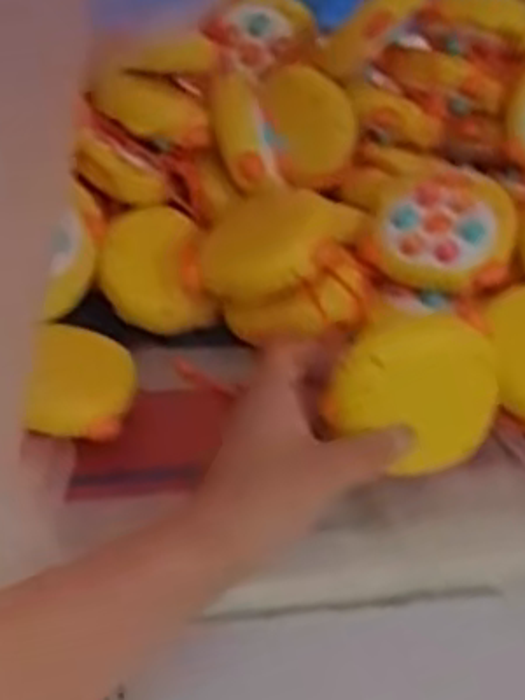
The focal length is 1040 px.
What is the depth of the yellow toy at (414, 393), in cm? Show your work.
Edges: (322, 396), (499, 396)
True size ≈ 8.9 cm
Apparent size = 499 - 322 = 177 px
Distance from the camera = focal length · true size / apparent size = 1040 · 8.9 / 177 = 52.3 cm
